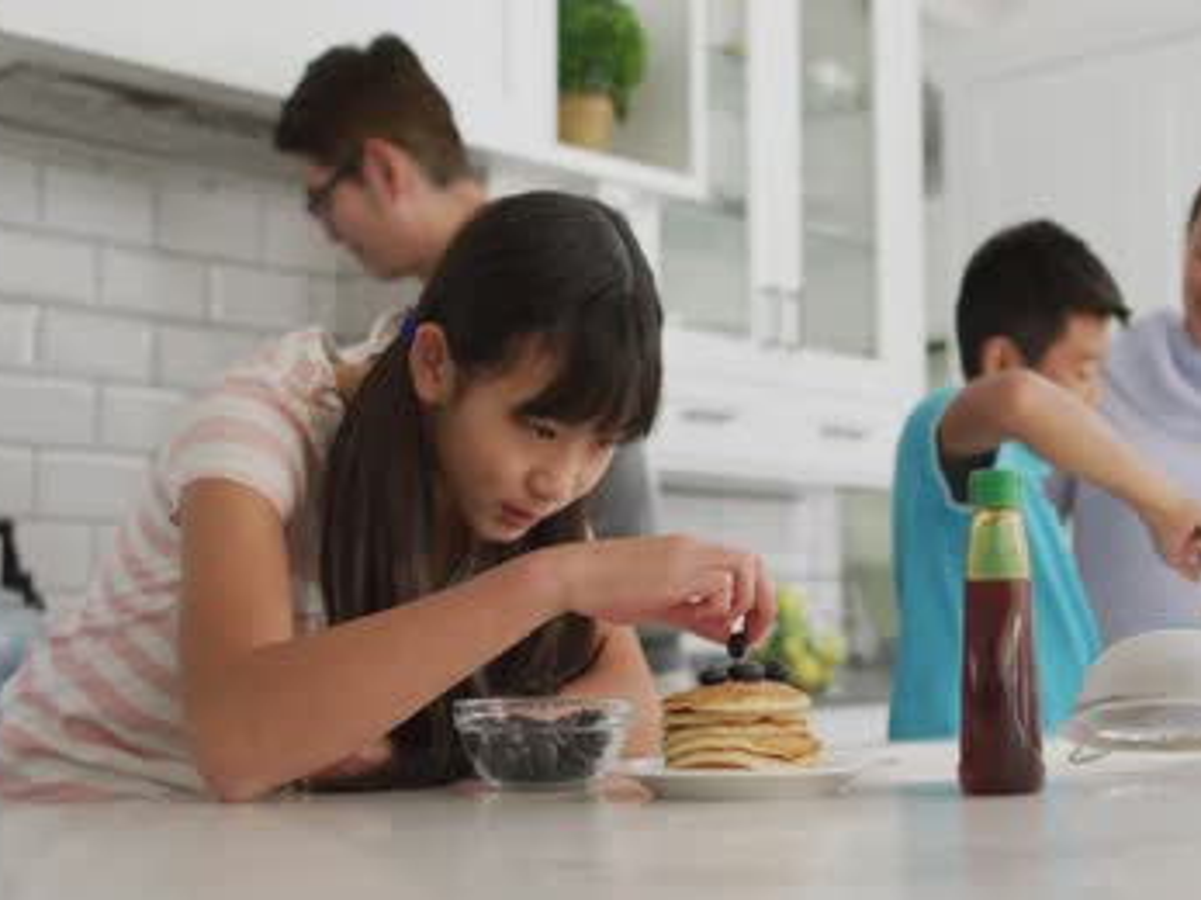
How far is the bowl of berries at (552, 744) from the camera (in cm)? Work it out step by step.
Opposite edges: (455, 728), (627, 728)
Actual span ~ 11.4 cm
Apparent span = 627 - 455 = 172 px
Focal length ~ 1820 px
Distance = focal length * actual span / apparent span = 1820 * 11.4 / 172 = 120.6 cm
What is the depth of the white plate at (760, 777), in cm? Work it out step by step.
Opposite edges: (626, 772), (889, 763)
Actual span ~ 16.1 cm
Apparent span = sqrt((889 - 626)**2 + (772 - 763)**2) = 263 px
Distance = focal length * actual span / apparent span = 1820 * 16.1 / 263 = 111.4 cm
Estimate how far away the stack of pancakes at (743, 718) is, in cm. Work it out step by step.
Opposite edges: (662, 746), (822, 740)
Actual span ~ 10.1 cm
Apparent span = sqrt((822 - 662)**2 + (746 - 740)**2) = 160 px
Distance = focal length * actual span / apparent span = 1820 * 10.1 / 160 = 114.9 cm
